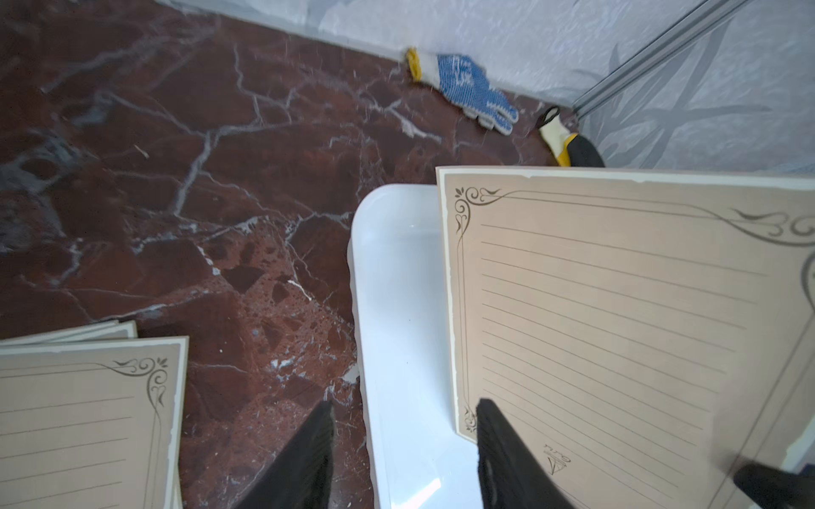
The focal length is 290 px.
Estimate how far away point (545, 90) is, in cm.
60.9
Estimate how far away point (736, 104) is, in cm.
47.8
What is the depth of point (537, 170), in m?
0.150
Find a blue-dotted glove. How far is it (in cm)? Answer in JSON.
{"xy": [451, 73], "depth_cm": 43.2}
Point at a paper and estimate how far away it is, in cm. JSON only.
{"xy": [632, 331], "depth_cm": 14.9}
